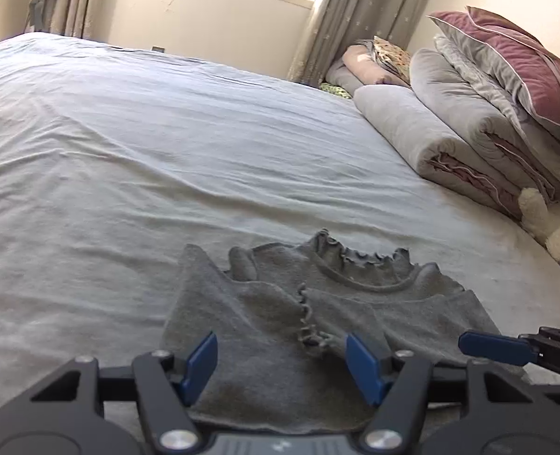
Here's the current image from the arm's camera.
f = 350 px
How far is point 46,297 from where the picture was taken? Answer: 21 cm
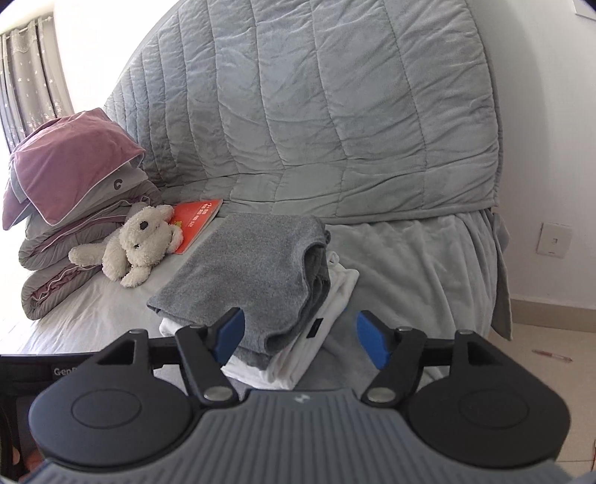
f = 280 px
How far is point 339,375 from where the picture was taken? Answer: 23 cm
